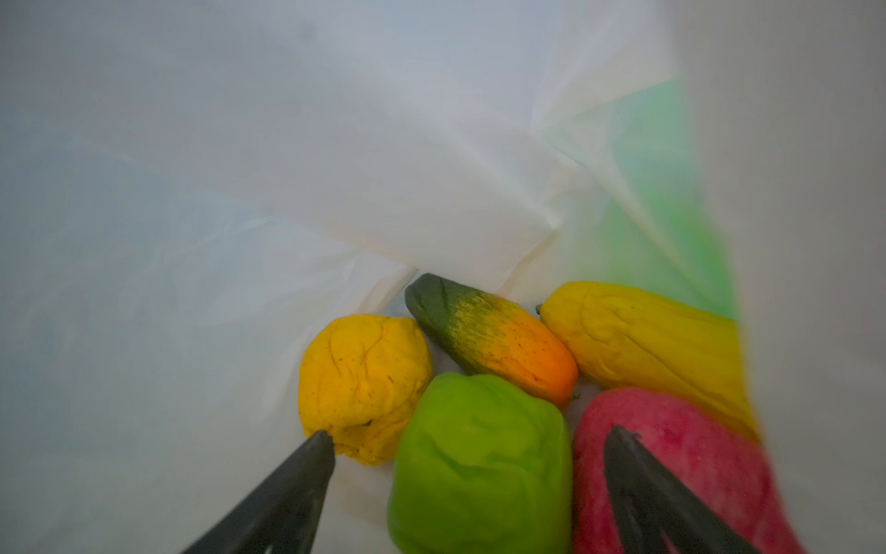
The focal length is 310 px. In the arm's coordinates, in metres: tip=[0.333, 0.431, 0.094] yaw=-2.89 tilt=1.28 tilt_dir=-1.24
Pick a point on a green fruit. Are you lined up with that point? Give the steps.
Green fruit: at (479, 474)
Going straight down, the gripper lands at: (476, 463)
Gap right in the picture: about 0.000 m
Gap up in the picture: about -0.002 m
Picture right, in the arm's axes = (cos(yaw), sin(yaw)) = (cos(-2.89), sin(-2.89)) = (-0.969, -0.249)
Picture up, in the arm's axes = (-sin(yaw), cos(yaw)) = (0.249, -0.969)
Move = gap right * picture right + gap up * picture up = 0.000 * (-0.969, -0.249) + (-0.002) * (0.249, -0.969) = (0.000, 0.002) m
Target = tip + move = (0.333, 0.431) + (0.000, 0.002) = (0.333, 0.433) m
Distance to move = sqrt(0.000^2 + 0.002^2) = 0.002 m
Lined up (within 0.02 m)? 0.002 < 0.02, so yes
